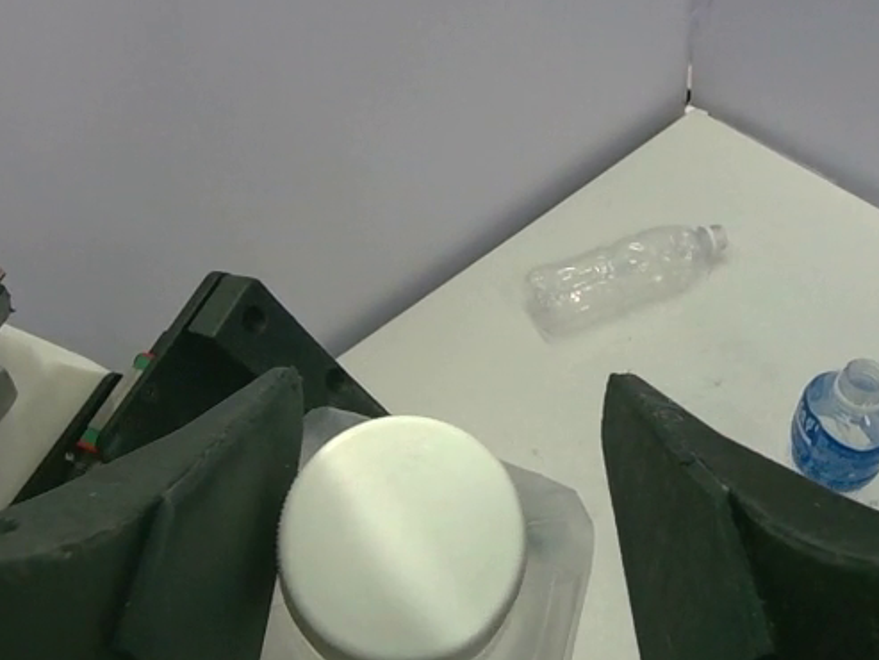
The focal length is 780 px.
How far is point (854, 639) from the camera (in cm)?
5.5
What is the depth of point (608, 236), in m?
0.867
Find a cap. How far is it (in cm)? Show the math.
Location: (400, 543)
Endpoints: (279, 549), (525, 549)
Apparent size = 525 − 279 = 246 px
Real size ≈ 3.8 cm
Distance from the camera = focal length × real size / apparent size = 780 × 3.8 / 246 = 12.0 cm
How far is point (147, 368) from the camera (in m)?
0.209
